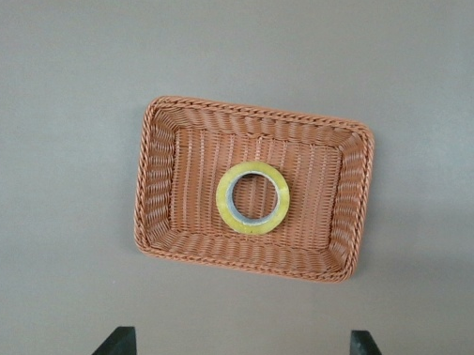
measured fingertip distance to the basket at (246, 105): 44 centimeters
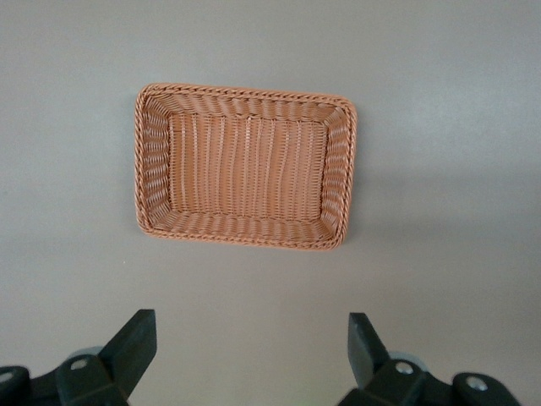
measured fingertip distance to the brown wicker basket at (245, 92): 41 centimeters
